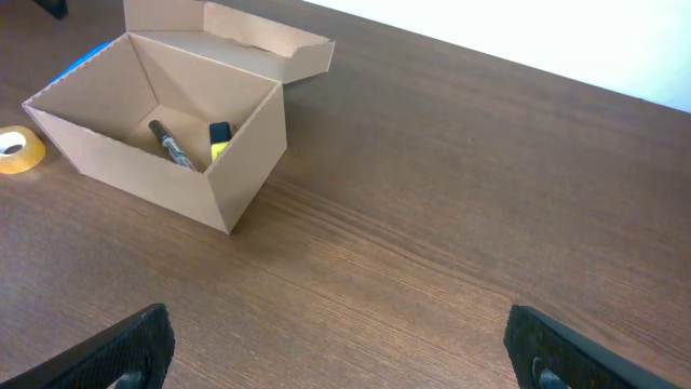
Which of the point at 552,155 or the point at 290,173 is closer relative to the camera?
the point at 290,173

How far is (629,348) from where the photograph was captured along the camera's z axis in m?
0.331

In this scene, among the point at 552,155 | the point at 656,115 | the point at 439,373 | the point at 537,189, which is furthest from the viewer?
the point at 656,115

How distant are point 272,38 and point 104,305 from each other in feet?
1.204

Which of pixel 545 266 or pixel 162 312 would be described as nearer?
pixel 162 312

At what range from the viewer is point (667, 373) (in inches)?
12.64

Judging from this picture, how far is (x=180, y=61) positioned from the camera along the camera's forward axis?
0.385 metres

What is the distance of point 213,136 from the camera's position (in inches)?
16.53

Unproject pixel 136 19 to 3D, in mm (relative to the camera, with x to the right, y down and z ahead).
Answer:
(-230, -194, 388)

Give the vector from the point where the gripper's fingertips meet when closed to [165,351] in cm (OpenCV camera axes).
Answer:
(-4.6, 0.7, -0.4)

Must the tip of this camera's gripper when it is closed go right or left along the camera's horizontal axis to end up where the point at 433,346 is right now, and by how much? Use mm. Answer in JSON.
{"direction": "right", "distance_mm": 84}

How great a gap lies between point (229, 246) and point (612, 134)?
1.791 ft

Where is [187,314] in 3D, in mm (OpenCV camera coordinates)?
(-142, 111, 318)

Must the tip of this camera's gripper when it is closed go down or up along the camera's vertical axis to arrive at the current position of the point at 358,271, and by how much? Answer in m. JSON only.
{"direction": "down", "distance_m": 0.045}

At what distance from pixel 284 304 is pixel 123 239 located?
18.0 centimetres

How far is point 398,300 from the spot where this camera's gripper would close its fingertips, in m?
0.261

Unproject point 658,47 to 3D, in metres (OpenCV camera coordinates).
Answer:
(0.458, -0.212, 0.504)

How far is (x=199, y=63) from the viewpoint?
0.377 m

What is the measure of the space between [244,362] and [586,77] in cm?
64.7

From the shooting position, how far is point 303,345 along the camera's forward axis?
0.311 meters

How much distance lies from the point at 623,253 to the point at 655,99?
0.329 m

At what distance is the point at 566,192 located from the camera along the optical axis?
0.434m

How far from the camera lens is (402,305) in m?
0.338

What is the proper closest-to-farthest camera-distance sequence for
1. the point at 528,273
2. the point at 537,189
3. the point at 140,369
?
1. the point at 140,369
2. the point at 528,273
3. the point at 537,189

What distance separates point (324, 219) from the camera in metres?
0.385

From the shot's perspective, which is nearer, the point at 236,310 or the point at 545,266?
the point at 236,310

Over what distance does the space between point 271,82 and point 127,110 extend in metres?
0.194
